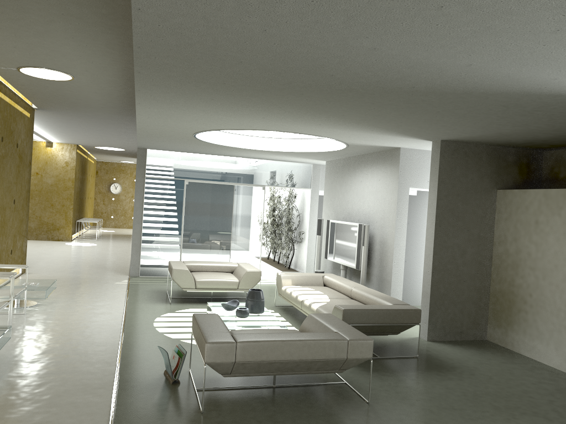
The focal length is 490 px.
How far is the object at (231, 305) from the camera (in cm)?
675.0
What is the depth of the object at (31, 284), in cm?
708.2
